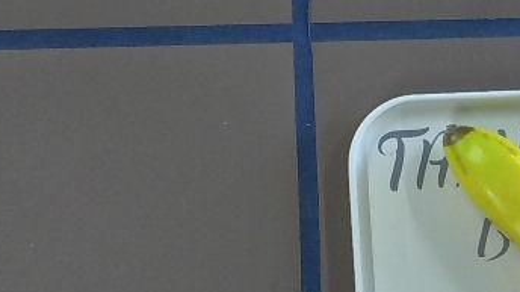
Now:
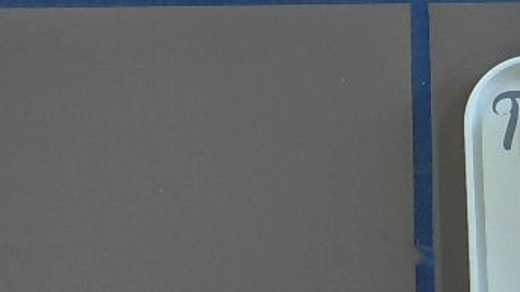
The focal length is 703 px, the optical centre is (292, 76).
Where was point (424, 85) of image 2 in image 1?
[308, 126]
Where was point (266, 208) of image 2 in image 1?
[145, 259]
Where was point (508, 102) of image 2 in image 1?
[394, 141]
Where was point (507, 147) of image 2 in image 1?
[394, 188]
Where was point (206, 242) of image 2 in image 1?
out of view
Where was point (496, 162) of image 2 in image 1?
[383, 204]
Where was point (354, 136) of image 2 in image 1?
[237, 182]
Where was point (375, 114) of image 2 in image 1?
[259, 157]
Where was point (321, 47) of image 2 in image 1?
[201, 89]
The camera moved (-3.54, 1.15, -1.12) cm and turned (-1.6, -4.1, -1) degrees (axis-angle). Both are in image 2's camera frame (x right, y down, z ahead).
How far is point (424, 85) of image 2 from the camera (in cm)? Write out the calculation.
In image 1: (308, 126)
Lens distortion: small
Without the rotation = (308, 126) rotated by (1.6, 4.1, 1) degrees = (358, 107)
Disparity in x = 358 - 424 = -66 px
Pixels from centre = 358 - 292 = 66 px
Depth = (focal length * move right - pixels from centre * move ahead) / disparity = (703 * (-3.54) - 66 * (-1.12)) / (-66) = (-2488.62 - (-73.92)) / (-66) = -2414.7 / (-66) = 36.6 cm
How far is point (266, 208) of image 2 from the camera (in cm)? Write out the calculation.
In image 1: (145, 259)
Lens distortion: small
Without the rotation = (145, 259) rotated by (1.6, 4.1, 1) degrees = (195, 234)
Disparity in x = 195 - 266 = -71 px
Pixels from centre = 195 - 292 = -97 px
Depth = (focal length * move right - pixels from centre * move ahead) / disparity = (703 * (-3.54) - (-97) * (-1.12)) / (-71) = (-2488.62 - 108.64) / (-71) = -2597.26 / (-71) = 36.6 cm
